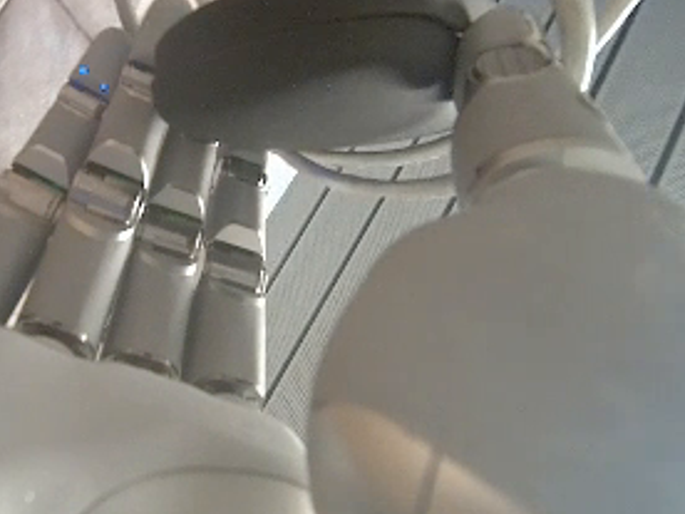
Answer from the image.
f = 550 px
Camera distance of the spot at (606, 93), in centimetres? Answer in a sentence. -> The z-distance from the camera to the spot at (606, 93) is 169.9 centimetres.
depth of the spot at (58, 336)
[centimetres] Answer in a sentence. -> The spot at (58, 336) sits 8.9 centimetres from the camera.
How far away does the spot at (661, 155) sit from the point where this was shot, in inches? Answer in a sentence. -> The spot at (661, 155) appears at a camera distance of 60.6 inches.
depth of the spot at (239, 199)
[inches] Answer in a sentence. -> From the lens, the spot at (239, 199) is about 5.4 inches away.
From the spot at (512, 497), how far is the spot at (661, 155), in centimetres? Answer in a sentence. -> The spot at (512, 497) and the spot at (661, 155) are 165.5 centimetres apart.
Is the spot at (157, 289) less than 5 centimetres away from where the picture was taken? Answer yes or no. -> No.
